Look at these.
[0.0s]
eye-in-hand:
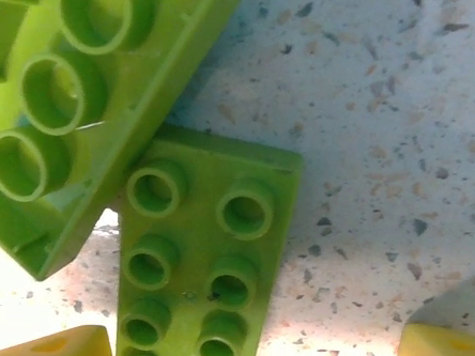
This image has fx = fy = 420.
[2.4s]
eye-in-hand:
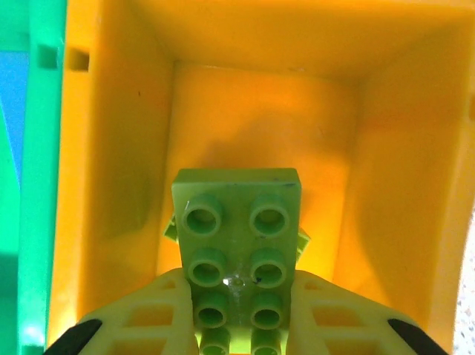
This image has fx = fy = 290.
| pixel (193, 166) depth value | 15.7 centimetres |
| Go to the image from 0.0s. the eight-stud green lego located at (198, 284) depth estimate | 8.4 centimetres |
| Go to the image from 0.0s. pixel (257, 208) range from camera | 7.5 centimetres |
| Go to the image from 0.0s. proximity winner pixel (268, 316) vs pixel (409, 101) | Pixel (409, 101) |
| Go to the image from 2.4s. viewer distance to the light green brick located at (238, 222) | 7.2 centimetres |
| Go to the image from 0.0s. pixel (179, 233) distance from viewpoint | 8.0 centimetres |
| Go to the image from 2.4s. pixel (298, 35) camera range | 10.9 centimetres |
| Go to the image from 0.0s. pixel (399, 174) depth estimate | 7.6 centimetres |
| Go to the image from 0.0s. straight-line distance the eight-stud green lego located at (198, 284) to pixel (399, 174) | 4.4 centimetres |
